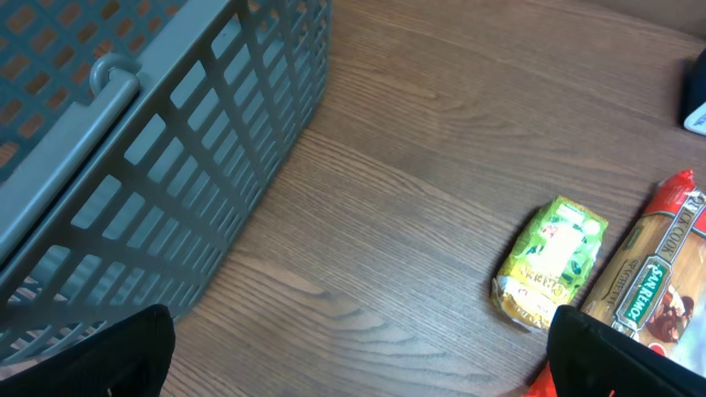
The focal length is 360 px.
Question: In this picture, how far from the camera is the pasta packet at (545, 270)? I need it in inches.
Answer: 13.7

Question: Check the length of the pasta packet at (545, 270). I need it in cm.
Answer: 13.7

